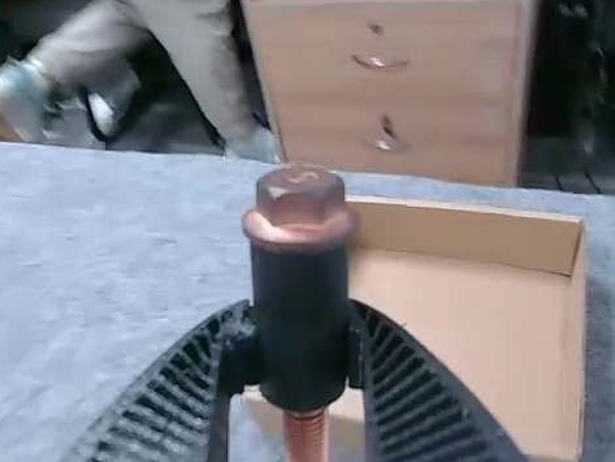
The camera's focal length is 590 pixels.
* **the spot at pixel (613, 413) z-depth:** 0.287 m
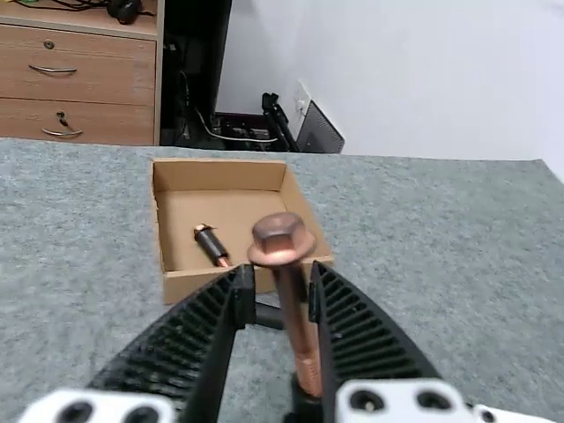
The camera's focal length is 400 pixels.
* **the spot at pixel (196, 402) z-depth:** 0.081 m
